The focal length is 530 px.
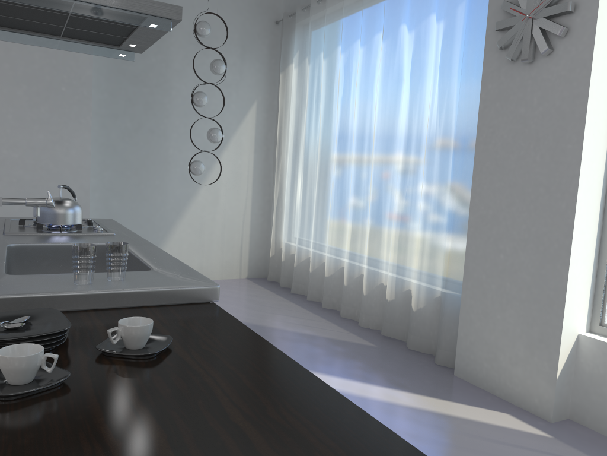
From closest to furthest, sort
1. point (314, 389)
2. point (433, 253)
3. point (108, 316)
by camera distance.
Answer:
point (314, 389)
point (108, 316)
point (433, 253)

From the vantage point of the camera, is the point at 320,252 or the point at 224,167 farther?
the point at 224,167

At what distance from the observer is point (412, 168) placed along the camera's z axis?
4.10 metres

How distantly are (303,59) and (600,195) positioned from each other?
3616 mm

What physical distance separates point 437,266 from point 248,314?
5.95 feet

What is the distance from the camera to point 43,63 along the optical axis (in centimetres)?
438

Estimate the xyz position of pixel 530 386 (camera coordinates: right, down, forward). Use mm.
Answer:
(1322, 922, 3056)

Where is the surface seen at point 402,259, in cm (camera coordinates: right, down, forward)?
(79, 25, 419)

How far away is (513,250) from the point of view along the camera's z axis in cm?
317

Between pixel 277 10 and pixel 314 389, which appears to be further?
pixel 277 10

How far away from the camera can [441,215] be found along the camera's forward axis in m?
3.85

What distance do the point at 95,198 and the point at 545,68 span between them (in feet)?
14.4

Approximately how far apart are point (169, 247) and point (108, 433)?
5242 mm

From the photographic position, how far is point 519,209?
3.13 meters

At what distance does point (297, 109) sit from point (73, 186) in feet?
8.02

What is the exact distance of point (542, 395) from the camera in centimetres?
299

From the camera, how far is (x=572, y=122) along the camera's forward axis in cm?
284

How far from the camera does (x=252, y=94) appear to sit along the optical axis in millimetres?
6202

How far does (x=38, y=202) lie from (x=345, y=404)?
154cm

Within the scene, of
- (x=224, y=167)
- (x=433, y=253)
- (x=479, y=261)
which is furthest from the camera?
(x=224, y=167)

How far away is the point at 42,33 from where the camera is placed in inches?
125

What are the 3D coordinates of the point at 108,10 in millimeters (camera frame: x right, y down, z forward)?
(-939, -1044, 2527)

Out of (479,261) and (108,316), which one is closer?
(108,316)
